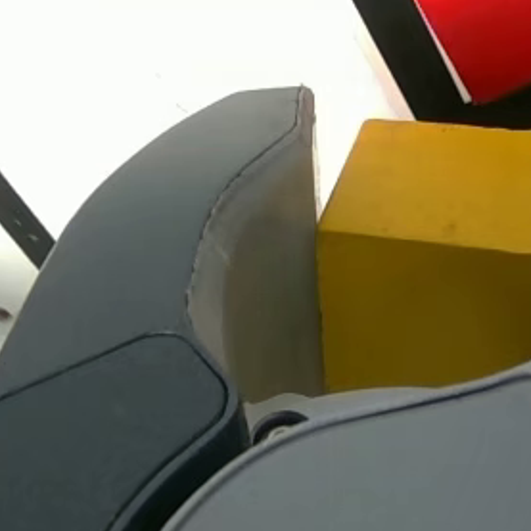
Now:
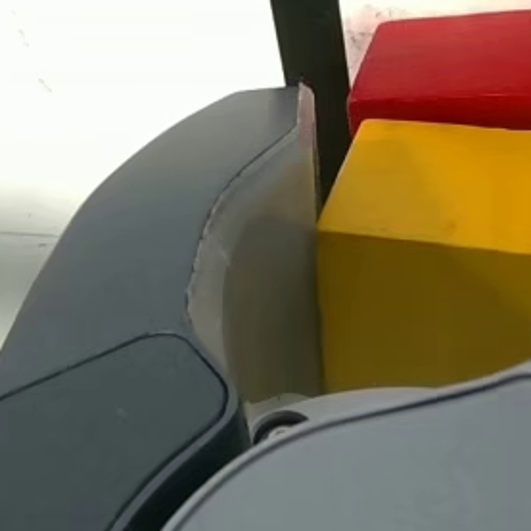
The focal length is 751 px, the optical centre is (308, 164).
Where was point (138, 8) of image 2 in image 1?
[235, 10]
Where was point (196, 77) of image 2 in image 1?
[295, 51]
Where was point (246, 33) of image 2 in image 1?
out of view
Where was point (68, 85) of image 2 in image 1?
[199, 100]
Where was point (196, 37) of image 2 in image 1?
[285, 16]
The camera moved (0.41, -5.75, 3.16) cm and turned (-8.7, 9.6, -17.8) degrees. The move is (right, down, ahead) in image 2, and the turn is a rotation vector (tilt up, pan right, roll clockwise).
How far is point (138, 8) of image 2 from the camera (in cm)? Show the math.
Same point in image 1: (235, 10)
Lens distortion: small
With the camera's turn undone = (235, 10) rotated by (8.7, -9.6, 17.8) degrees = (174, -154)
Shift in y = -154 - 8 = -162 px
Pixels from centre = -154 - 164 = -318 px
Depth = (focal length * move down - pixels from centre * move ahead) / shift = (751 * (-5.75) - (-318) * 3.16) / (-162) = (-4318.25 - (-1004.88)) / (-162) = -3313.37 / (-162) = 20.5 cm
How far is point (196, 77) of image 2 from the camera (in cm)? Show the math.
Same point in image 1: (295, 51)
Lens distortion: small
With the camera's turn undone = (295, 51) rotated by (8.7, -9.6, 17.8) degrees = (222, -89)
Shift in y = -89 - 77 = -166 px
Pixels from centre = -89 - 164 = -253 px
Depth = (focal length * move down - pixels from centre * move ahead) / shift = (751 * (-5.75) - (-253) * 3.16) / (-166) = (-4318.25 - (-799.48)) / (-166) = -3518.77 / (-166) = 21.2 cm
